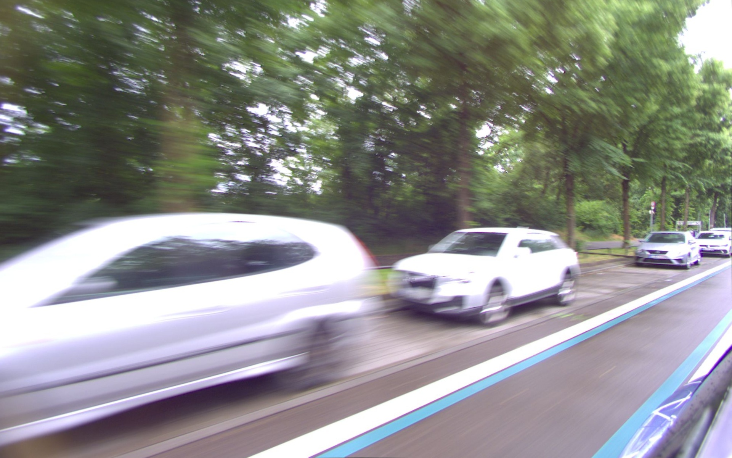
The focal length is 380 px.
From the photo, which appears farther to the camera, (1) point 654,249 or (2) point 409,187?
(2) point 409,187

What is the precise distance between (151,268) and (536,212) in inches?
1013

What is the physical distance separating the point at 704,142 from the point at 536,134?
15.8m

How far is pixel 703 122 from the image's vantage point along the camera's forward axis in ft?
68.4

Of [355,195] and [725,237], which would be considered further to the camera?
[725,237]

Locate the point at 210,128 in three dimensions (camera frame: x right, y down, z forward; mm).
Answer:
(-2457, -1500, 6161)

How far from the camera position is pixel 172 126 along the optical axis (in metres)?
6.03

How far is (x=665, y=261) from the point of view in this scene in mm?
14652

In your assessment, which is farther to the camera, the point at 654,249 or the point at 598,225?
the point at 598,225

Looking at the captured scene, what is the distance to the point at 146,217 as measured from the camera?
2.99 meters

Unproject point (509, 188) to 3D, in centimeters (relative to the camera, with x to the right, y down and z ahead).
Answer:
(1142, -267, 2902)

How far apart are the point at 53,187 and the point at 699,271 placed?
22103 mm

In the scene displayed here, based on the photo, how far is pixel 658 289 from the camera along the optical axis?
9.26m

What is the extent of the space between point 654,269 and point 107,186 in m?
19.4

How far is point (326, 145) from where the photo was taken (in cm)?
2040

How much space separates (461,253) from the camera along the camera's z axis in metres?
6.53

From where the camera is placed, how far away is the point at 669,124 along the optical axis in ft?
57.7

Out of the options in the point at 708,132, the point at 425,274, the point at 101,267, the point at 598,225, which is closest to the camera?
the point at 101,267

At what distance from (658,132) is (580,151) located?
712 cm

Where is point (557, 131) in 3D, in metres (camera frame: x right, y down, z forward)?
(8.01, -3.62, 15.39)

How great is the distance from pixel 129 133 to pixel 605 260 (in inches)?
678

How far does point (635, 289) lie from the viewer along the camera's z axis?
9.15 m

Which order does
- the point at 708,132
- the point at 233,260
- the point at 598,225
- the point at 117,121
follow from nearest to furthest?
the point at 233,260, the point at 117,121, the point at 708,132, the point at 598,225
